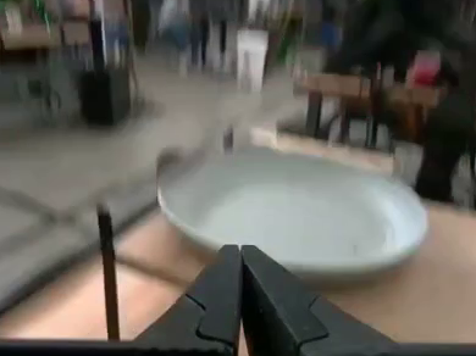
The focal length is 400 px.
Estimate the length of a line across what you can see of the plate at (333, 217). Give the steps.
True size ~ 19.3 cm
Edges: (160, 176), (418, 245)
Apparent size = sqrt((418 - 160)**2 + (245 - 176)**2) = 267 px
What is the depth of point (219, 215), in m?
0.329
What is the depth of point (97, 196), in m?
2.579
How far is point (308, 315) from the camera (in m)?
0.066
